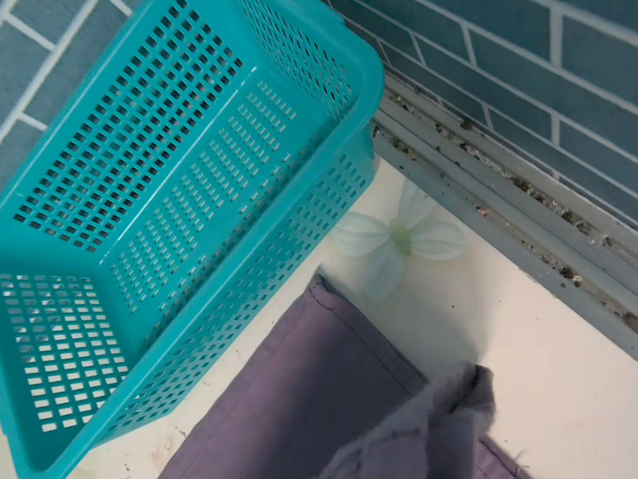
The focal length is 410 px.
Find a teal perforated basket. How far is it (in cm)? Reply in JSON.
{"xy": [200, 163], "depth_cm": 42.7}
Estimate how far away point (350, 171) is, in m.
0.289
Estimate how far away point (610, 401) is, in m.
0.239
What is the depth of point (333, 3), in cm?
37.7
